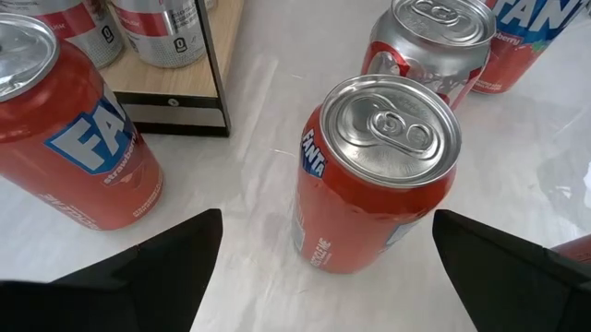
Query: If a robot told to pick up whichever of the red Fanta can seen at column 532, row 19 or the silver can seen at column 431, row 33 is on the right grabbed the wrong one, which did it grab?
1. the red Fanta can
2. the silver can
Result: 2.
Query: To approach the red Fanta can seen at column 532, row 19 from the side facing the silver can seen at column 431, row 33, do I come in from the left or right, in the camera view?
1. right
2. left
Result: 2.
